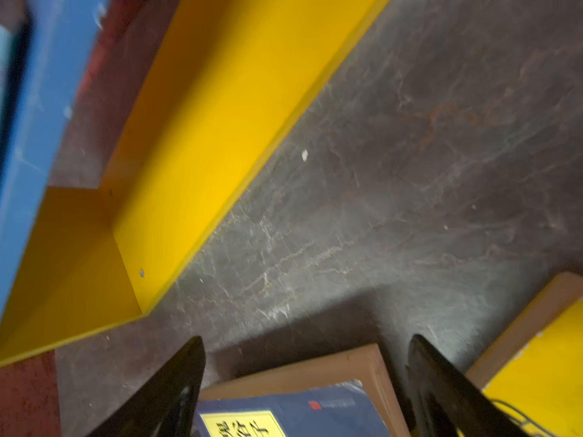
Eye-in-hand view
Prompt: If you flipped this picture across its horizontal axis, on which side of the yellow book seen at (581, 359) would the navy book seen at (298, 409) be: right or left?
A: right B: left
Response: B

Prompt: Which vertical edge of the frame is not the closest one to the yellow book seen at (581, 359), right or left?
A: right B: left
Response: B

